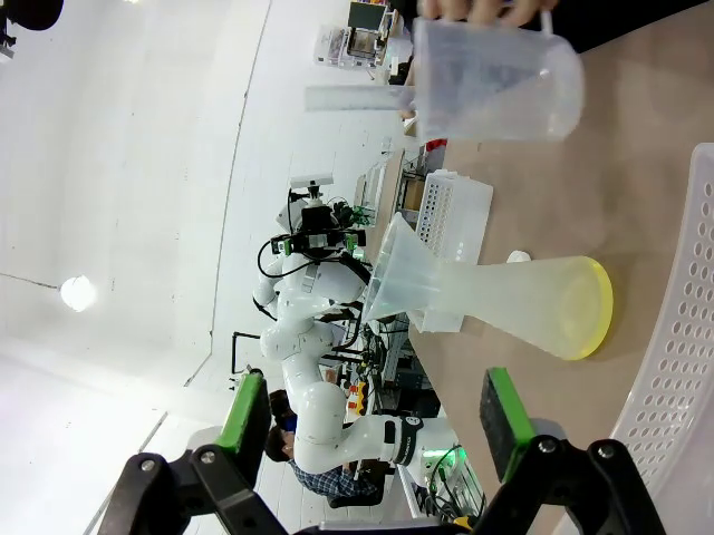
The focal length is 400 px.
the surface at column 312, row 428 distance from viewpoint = 0.88 m
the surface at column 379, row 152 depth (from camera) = 4.32 m
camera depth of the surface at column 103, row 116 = 3.80 m
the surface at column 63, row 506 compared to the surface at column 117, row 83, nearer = the surface at column 63, row 506
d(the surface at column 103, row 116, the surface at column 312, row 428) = 4.64 m
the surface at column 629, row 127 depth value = 0.32 m
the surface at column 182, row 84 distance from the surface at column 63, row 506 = 4.25 m
